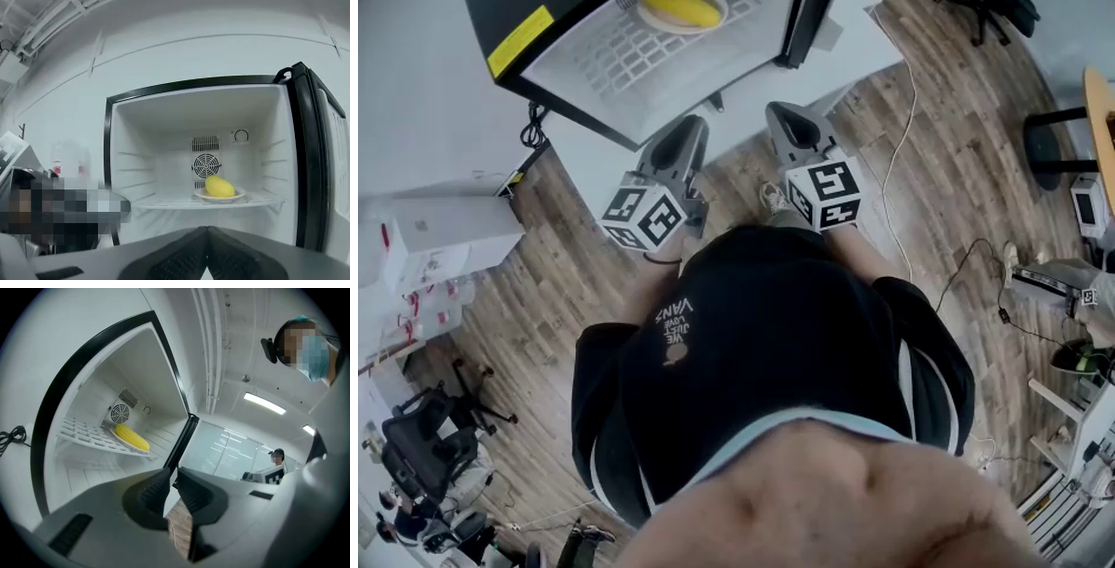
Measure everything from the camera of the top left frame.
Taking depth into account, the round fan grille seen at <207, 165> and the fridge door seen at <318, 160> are 30.8 cm apart.
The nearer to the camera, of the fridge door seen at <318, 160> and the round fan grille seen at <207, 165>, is the fridge door.
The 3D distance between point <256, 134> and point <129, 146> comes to 36.3 cm.
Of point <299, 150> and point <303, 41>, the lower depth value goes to point <299, 150>.
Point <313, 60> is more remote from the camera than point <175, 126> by 25.7 cm.
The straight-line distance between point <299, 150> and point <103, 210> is 29.8 cm.
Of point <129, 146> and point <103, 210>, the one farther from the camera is point <129, 146>.
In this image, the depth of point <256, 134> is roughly 38.6 cm.
